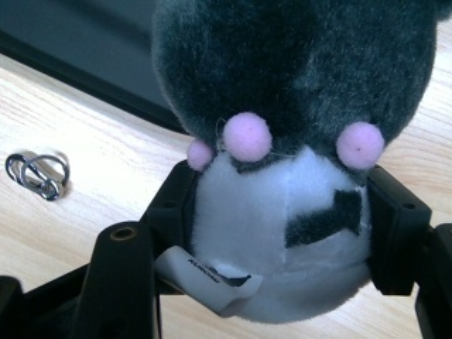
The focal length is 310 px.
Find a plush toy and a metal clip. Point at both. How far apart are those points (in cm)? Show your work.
Plush toy: pixel (294, 75), depth ≈ 6.6 cm
Metal clip: pixel (47, 184), depth ≈ 23.3 cm
Gap in the image plane ≈ 16.7 cm
Depth gap = 23.3 - 6.6 = 16.7 cm
Straight-line distance = sqrt(gap in the image plane^2 + depth gap^2) = sqrt(16.7^2 + 16.7^2) = 23.6 cm
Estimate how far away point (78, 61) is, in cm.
22.4
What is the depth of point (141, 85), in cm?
22.6
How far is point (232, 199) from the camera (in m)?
0.077
